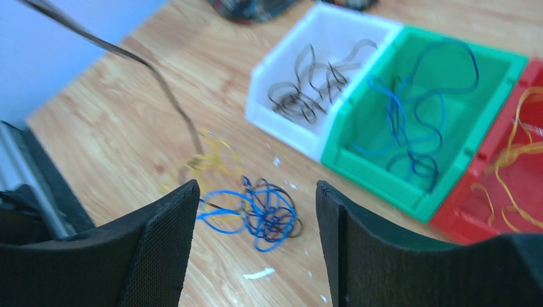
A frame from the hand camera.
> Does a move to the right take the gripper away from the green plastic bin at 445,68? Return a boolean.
false
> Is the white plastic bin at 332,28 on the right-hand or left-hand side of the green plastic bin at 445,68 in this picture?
left
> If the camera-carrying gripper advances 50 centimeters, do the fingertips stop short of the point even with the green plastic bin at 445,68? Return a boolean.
false
